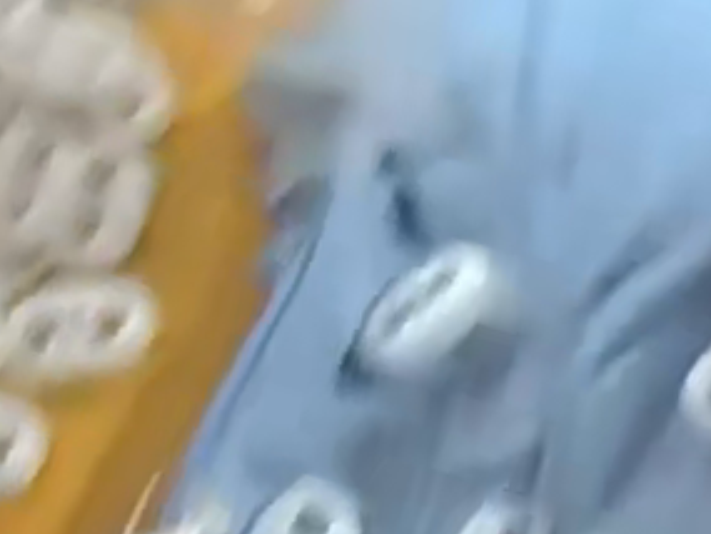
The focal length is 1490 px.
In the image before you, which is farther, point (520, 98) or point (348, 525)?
point (520, 98)

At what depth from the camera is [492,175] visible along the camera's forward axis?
237 mm

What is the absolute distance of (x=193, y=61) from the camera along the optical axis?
0.822 feet

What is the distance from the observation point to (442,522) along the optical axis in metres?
0.216

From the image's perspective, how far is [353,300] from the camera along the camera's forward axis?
22.6 cm

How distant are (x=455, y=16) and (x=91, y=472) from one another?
0.306 ft

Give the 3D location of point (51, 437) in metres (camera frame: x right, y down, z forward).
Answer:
(-0.044, 0.025, 0.228)

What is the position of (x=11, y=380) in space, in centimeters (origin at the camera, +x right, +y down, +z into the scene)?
(-5.1, 1.7, 23.2)

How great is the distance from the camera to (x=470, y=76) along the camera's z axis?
0.802 ft

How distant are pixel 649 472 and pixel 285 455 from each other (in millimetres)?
54

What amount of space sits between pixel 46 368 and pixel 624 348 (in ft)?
0.285

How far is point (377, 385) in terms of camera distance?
0.731 feet

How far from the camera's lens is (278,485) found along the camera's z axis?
21.9cm

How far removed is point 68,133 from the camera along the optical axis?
0.246m

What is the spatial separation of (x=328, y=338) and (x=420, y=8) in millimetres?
61

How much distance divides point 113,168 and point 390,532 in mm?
76

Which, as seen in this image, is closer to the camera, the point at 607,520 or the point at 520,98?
the point at 607,520

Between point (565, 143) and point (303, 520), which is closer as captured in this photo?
point (303, 520)

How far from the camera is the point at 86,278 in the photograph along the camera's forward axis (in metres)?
0.237

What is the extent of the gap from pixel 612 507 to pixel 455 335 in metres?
0.035

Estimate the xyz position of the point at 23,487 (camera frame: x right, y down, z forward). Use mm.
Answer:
(-48, 32, 226)
